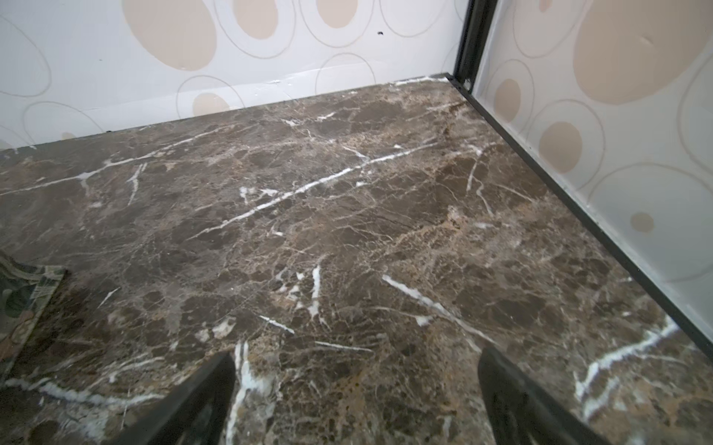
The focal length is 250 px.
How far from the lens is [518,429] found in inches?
2.99

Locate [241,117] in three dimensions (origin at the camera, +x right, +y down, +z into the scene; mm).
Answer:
(-164, -139, 360)

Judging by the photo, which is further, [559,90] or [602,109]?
[559,90]

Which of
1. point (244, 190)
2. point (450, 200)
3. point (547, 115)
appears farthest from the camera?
point (547, 115)

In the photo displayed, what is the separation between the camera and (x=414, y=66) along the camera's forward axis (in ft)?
1.397

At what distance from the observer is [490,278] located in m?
0.191

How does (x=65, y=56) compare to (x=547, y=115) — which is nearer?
(x=547, y=115)

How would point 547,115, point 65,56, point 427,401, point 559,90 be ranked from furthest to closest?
point 65,56 > point 547,115 > point 559,90 > point 427,401

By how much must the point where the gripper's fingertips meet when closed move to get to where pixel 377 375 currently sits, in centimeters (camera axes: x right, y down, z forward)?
(1.4, 4.2, 6.4)

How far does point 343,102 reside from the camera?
1.197 ft

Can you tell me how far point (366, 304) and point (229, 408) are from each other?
0.105 m

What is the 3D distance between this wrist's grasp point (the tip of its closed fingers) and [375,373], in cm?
7.7

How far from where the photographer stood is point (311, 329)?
0.179m

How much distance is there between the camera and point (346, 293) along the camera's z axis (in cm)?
19.2

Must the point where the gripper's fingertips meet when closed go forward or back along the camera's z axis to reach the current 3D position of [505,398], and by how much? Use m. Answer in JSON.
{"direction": "back", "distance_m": 0.017}

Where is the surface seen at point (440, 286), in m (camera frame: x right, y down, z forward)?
(0.066, 0.047, 0.190)

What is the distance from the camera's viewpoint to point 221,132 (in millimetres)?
341

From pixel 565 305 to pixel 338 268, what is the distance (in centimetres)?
16.5

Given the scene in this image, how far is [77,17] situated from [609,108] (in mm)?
617

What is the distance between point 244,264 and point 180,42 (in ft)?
1.100

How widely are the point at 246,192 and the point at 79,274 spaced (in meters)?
0.154

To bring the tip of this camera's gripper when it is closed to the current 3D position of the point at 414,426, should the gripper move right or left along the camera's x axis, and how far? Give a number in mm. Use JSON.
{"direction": "right", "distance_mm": 34}

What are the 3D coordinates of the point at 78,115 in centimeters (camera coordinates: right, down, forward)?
(-42.4, -15.0, 38.1)

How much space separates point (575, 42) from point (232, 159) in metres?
0.401

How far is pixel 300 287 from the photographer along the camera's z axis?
19.8cm

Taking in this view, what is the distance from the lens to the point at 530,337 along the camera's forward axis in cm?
16.5

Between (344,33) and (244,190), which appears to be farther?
(344,33)
